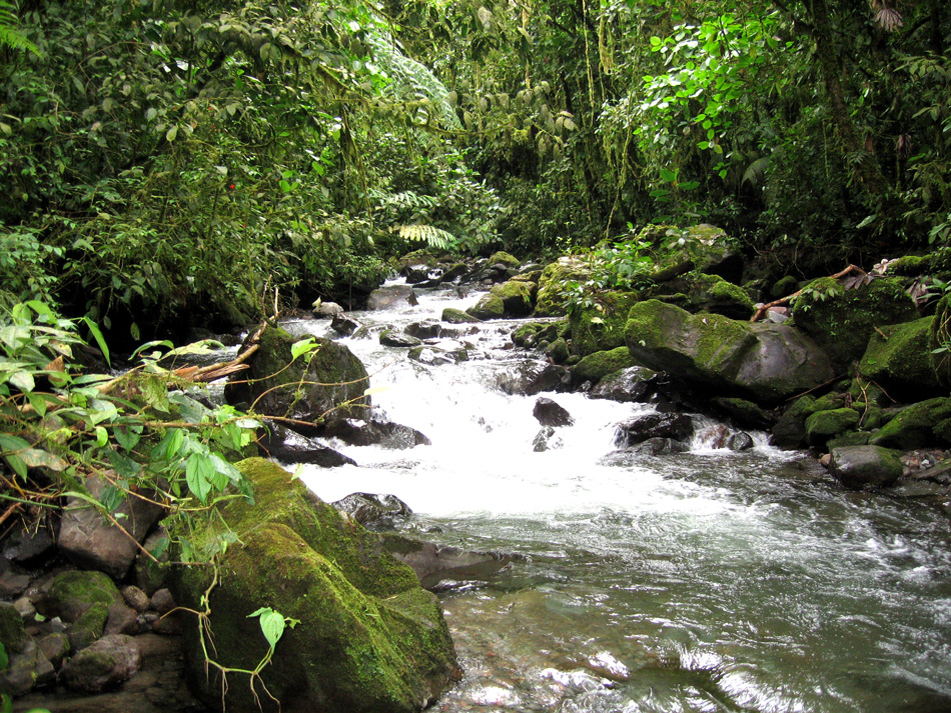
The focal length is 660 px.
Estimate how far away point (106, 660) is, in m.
2.773
